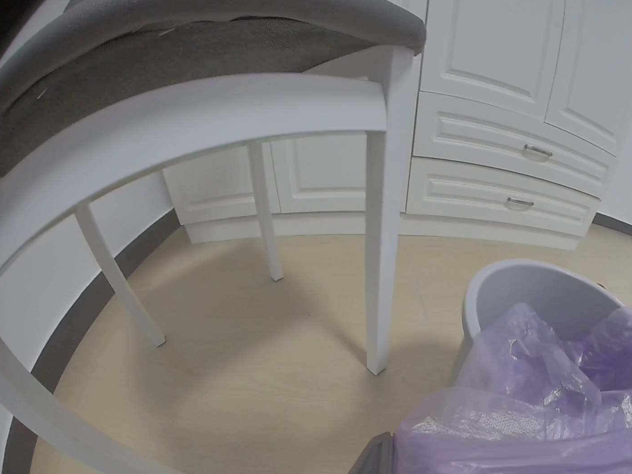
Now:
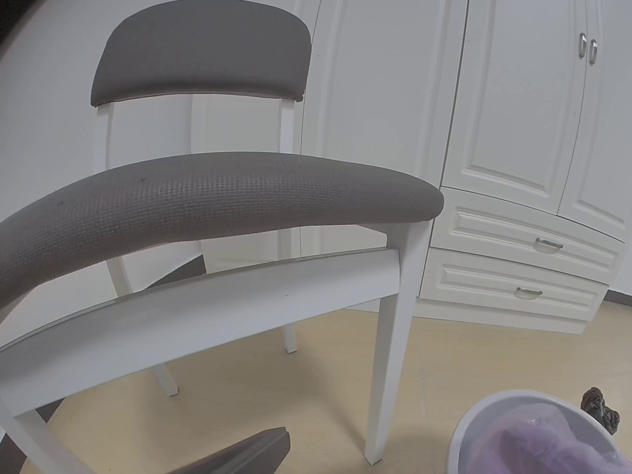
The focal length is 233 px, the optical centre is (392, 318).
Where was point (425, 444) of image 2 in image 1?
[429, 350]
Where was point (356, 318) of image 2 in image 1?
[342, 241]
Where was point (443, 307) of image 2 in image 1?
[432, 223]
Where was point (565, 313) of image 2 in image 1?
[558, 227]
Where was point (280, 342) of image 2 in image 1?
[265, 272]
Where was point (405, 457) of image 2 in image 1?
[410, 364]
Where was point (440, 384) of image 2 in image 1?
[437, 293]
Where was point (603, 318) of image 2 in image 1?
[595, 239]
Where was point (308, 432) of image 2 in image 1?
[305, 352]
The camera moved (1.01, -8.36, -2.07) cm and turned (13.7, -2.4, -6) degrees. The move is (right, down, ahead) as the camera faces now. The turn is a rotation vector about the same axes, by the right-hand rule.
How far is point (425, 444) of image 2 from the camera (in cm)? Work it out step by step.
Same point in image 1: (429, 350)
Lens distortion: too large to triangulate
Estimated depth: about 44.2 cm
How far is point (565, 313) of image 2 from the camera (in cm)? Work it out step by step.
Same point in image 1: (558, 227)
Lens distortion: too large to triangulate
Estimated depth: about 82.7 cm
